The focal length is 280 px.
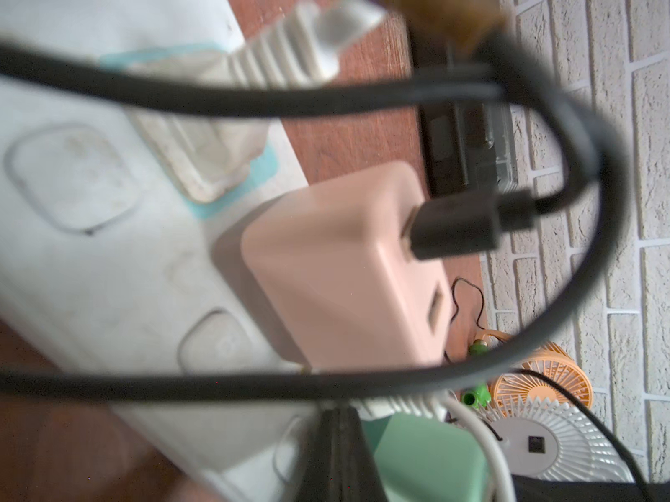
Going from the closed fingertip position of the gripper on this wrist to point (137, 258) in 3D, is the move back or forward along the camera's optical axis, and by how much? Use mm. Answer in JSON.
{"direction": "back", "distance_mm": 31}

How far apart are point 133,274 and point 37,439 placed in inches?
1.52

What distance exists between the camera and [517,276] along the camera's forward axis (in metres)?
0.618

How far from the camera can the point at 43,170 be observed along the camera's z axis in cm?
5.2

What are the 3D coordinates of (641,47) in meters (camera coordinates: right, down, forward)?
(0.492, -0.306, 0.445)

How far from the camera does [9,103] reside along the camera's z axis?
0.050 meters

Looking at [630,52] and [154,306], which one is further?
[630,52]

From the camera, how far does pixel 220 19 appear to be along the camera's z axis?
84 mm

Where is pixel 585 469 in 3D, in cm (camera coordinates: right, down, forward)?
(17.6, 14.3, 18.8)

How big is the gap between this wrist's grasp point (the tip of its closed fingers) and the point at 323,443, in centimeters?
2.2

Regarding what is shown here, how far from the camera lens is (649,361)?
520 millimetres

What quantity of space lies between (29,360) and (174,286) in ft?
0.101

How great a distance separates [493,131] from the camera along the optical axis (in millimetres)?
280

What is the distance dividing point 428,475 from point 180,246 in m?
0.094

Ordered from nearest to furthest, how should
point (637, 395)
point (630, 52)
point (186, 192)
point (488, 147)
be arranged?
point (186, 192)
point (488, 147)
point (630, 52)
point (637, 395)

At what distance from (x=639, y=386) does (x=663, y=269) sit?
0.754 feet

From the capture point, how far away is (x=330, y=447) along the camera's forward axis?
7.2 centimetres

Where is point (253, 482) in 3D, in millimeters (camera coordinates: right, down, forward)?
(-22, 60, 78)

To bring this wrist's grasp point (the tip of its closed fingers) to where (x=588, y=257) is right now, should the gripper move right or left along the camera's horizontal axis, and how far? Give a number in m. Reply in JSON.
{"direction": "right", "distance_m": 0.030}

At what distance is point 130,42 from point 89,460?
0.091 metres

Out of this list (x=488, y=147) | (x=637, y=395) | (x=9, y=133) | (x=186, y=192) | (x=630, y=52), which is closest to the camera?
(x=9, y=133)

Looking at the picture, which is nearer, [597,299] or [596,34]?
[596,34]

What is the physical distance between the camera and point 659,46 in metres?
0.434

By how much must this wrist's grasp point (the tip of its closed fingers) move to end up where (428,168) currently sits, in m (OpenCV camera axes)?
(0.103, -0.139, 0.220)

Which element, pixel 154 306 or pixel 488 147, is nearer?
pixel 154 306

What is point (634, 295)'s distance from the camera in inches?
20.13

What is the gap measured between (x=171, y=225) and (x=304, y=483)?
0.064m
